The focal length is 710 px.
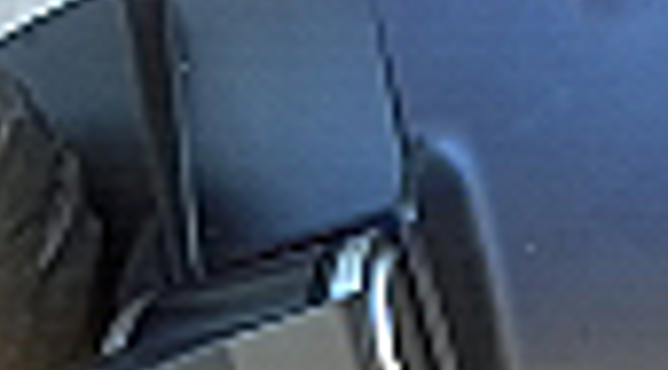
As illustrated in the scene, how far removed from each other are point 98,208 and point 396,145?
8.56 inches

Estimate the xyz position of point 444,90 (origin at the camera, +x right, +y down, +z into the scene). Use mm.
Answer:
(66, -56, 422)

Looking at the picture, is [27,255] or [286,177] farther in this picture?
[286,177]

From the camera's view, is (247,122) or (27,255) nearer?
(27,255)

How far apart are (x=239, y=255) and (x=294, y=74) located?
13.0 centimetres

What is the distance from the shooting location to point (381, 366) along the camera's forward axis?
33.7 cm

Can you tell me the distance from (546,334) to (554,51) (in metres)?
0.160

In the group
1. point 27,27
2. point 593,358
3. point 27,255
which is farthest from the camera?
point 27,27

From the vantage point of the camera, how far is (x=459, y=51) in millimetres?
423

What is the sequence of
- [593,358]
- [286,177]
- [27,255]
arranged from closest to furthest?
[593,358] → [27,255] → [286,177]

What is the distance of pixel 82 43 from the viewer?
55.8cm

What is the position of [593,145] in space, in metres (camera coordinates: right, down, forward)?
(0.143, -0.022, 0.379)

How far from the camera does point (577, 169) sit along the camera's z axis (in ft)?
1.247

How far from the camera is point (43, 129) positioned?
1.476 ft

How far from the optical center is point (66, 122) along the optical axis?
55.1 cm

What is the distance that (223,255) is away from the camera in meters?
0.498

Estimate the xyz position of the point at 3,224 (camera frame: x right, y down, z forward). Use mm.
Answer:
(-173, 22, 408)

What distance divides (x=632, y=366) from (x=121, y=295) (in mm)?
321

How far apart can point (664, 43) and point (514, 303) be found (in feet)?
0.536

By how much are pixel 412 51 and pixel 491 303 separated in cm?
16.3

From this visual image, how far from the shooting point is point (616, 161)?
0.373 meters

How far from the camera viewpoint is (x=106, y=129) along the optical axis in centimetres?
53.6

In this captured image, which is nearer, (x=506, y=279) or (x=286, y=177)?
(x=506, y=279)
